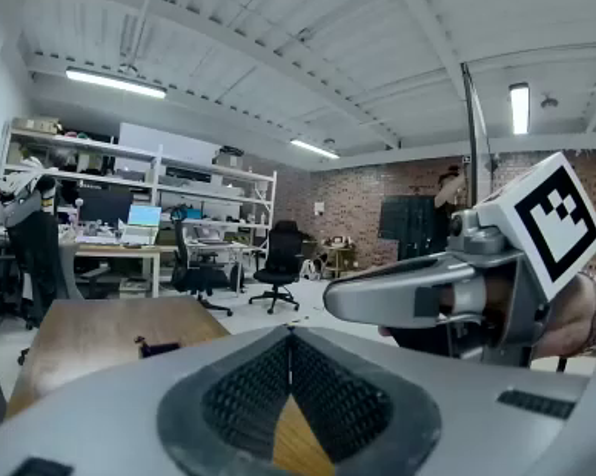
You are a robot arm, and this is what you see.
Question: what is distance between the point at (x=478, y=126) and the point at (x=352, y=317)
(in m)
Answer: Approx. 0.929 meters

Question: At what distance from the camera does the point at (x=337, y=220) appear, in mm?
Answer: Approx. 4959 millimeters

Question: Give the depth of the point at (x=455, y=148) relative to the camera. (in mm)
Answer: Approx. 3320 millimeters

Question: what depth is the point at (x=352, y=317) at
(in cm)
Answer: Approx. 15.4 centimeters

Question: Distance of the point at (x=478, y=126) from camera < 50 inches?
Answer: Yes

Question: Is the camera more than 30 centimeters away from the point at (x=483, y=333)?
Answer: No

